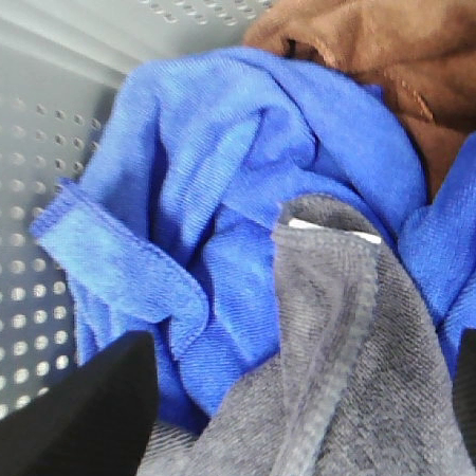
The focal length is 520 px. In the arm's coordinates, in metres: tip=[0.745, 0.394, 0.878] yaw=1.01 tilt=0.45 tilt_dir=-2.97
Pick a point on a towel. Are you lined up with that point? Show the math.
Towel: pixel (339, 361)
Where the gripper would land: (321, 352)
Offset right in the image: about 0.006 m
Offset up in the image: about -0.001 m
Image right, in the arm's axes = (cos(yaw), sin(yaw)) = (cos(1.01), sin(1.01)) = (0.532, 0.847)
Image up, in the arm's axes = (-sin(yaw), cos(yaw)) = (-0.847, 0.532)
Move = offset right * image right + offset up * image up = 0.006 * (0.532, 0.847) + (-0.001) * (-0.847, 0.532) = (0.004, 0.005) m
New position = tip + move = (0.745, 0.394) + (0.004, 0.005) = (0.749, 0.399) m
Length of the move = sqrt(0.004^2 + 0.005^2) = 0.006 m
Lined up (within 0.02 m)? 0.006 < 0.02, so yes
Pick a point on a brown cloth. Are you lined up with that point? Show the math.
Brown cloth: pixel (434, 54)
Where the gripper would land: (321, 352)
Offset right in the image: about 0.021 m
Offset up in the image: about 0.102 m
Image right, in the arm's axes = (cos(yaw), sin(yaw)) = (cos(1.01), sin(1.01)) = (0.532, 0.847)
Image up, in the arm's axes = (-sin(yaw), cos(yaw)) = (-0.847, 0.532)
Move = offset right * image right + offset up * image up = 0.021 * (0.532, 0.847) + 0.102 * (-0.847, 0.532) = (-0.075, 0.072) m
New position = tip + move = (0.745, 0.394) + (-0.075, 0.072) = (0.670, 0.466) m
Length of the move = sqrt((-0.075)^2 + 0.072^2) = 0.104 m
Lined up (within 0.02 m)? 0.104 >= 0.02, so no
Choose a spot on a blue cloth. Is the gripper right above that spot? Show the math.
Blue cloth: pixel (213, 160)
Where the gripper would land: (321, 352)
Offset right in the image: about -0.060 m
Offset up in the image: about 0.056 m
Image right, in the arm's axes = (cos(yaw), sin(yaw)) = (cos(1.01), sin(1.01)) = (0.532, 0.847)
Image up, in the arm's axes = (-sin(yaw), cos(yaw)) = (-0.847, 0.532)
Move = offset right * image right + offset up * image up = -0.060 * (0.532, 0.847) + 0.056 * (-0.847, 0.532) = (-0.079, -0.021) m
New position = tip + move = (0.745, 0.394) + (-0.079, -0.021) = (0.666, 0.373) m
Length of the move = sqrt((-0.079)^2 + (-0.021)^2) = 0.082 m
Lined up (within 0.02 m)? 0.082 >= 0.02, so no
